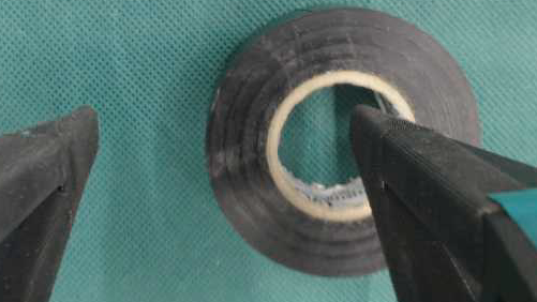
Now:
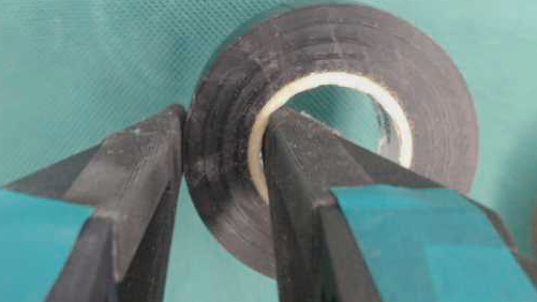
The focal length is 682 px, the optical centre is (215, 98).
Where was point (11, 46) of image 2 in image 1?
[32, 97]
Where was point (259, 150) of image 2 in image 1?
moved
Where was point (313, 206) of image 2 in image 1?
on the gripper
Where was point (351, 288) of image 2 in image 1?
on the gripper
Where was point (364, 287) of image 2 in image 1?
on the gripper
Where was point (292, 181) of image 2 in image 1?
on the gripper
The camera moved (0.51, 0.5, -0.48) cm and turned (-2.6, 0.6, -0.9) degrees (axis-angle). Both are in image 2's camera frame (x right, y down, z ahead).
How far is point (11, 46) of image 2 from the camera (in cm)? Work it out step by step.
In image 1: (32, 97)
Lens distortion: small
Corrected for the turn = (32, 97) rotated by (2.6, -0.6, 0.9) degrees = (24, 63)
Shift in y = 63 - 46 = 17 px
Pixels from centre = 63 - 98 = -35 px
Depth = (focal length · move down - pixels from centre · move ahead) / shift = (682 · 0.5 - (-35) · (-0.48)) / 17 = (341 - 16.8) / 17 = 324.2 / 17 = 19.1 cm
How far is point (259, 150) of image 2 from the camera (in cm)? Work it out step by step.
In image 1: it moved, so can't triangulate
Depth by eye ≈ 14.5 cm
